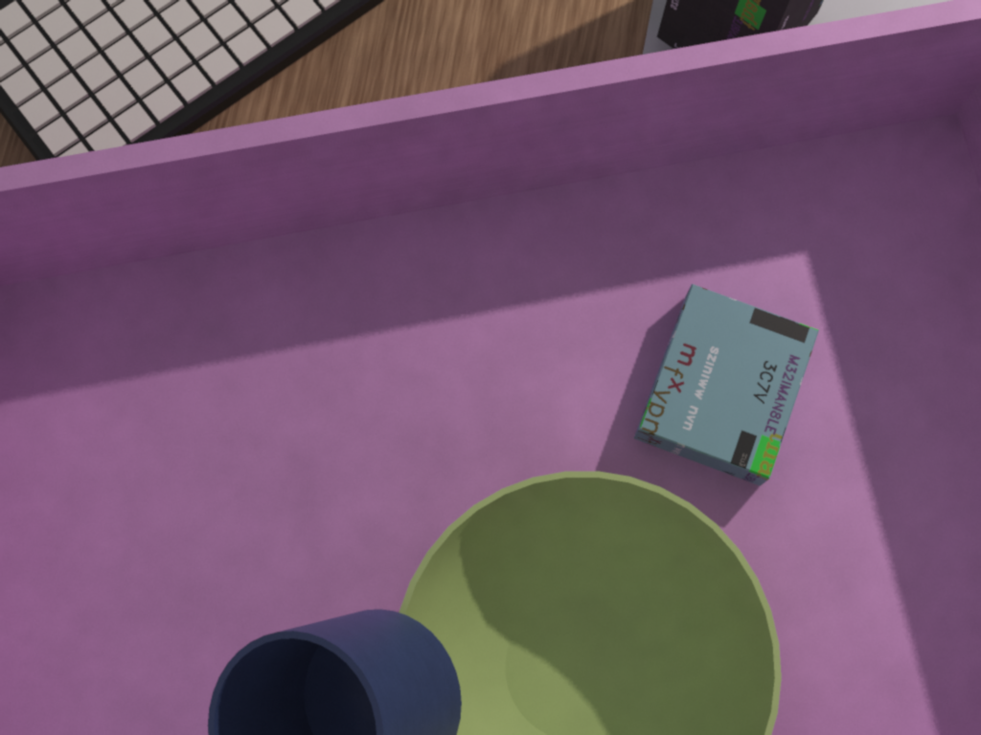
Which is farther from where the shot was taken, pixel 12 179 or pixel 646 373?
pixel 646 373

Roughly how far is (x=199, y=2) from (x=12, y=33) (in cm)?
10.6

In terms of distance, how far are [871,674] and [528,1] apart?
42.0 cm

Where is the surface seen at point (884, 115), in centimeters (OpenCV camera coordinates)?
(21.9, -14.0, 73.4)

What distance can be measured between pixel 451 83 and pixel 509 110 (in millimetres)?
135

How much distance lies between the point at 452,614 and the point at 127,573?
0.171 meters

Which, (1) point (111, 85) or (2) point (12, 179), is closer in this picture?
(2) point (12, 179)

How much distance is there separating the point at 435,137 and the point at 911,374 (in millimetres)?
288

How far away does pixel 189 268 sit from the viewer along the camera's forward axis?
0.724 meters

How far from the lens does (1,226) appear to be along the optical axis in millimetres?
646

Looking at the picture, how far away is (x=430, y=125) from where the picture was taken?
24.90 inches

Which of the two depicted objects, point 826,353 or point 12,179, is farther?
point 826,353

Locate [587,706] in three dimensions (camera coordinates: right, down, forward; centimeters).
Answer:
(4.9, 17.1, 66.4)

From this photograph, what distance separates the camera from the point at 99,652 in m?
0.671

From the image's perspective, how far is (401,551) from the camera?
0.686 meters

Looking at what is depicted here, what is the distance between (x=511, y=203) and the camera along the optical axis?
736mm

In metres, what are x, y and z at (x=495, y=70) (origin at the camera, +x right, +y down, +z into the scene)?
(0.003, -0.171, 0.761)

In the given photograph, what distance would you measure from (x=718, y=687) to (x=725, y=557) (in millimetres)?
68

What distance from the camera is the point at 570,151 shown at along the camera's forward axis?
2.284 feet

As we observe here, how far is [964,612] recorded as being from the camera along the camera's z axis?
682 millimetres

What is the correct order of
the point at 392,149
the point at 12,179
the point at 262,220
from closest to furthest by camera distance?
1. the point at 12,179
2. the point at 392,149
3. the point at 262,220

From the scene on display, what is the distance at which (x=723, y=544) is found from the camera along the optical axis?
62.3 cm

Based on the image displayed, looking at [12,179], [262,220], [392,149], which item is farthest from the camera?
[262,220]
